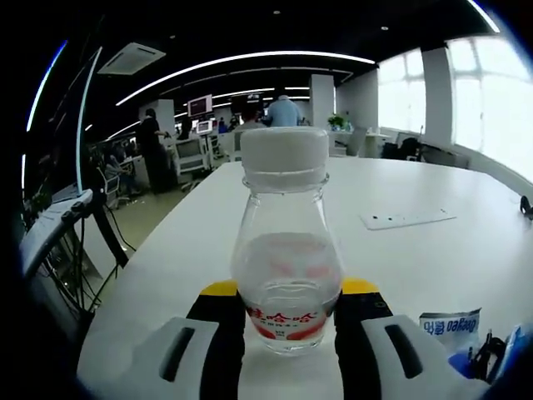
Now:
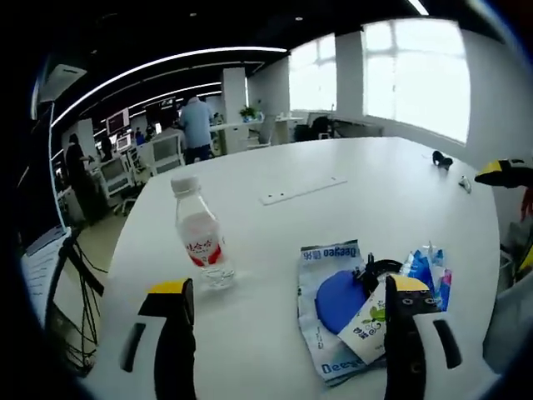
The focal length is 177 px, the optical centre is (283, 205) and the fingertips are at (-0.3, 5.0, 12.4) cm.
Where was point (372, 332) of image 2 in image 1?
out of view
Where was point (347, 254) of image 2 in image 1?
[467, 328]
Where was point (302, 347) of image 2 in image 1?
out of view
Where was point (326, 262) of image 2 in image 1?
[447, 339]
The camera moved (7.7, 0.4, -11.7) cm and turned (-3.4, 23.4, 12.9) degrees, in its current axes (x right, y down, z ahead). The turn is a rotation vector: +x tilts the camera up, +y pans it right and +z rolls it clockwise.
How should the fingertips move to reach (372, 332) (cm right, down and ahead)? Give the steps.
In image 1: out of view, so can't triangulate
Depth ≈ 11.5 cm
Right of the camera ≈ 8.1 cm
Down from the camera ≈ 11.6 cm
Offset = (right, down, depth) - fingertips = (8.1, 11.6, 11.5) - (-0.3, 5.0, 12.4) = (8.4, 6.6, -0.9) cm
If I closed now, would that point be between the fingertips? no
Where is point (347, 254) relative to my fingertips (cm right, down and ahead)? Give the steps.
In image 1: (467, 328)
Lens distortion: too large to triangulate
Depth ≈ 27.4 cm
Right of the camera ≈ 10.7 cm
Down from the camera ≈ 8.2 cm
Offset = (right, down, depth) - fingertips = (10.7, 8.2, 27.4) - (-0.3, 5.0, 12.4) = (11.0, 3.2, 15.0) cm
If I closed now, would that point be between the fingertips? no
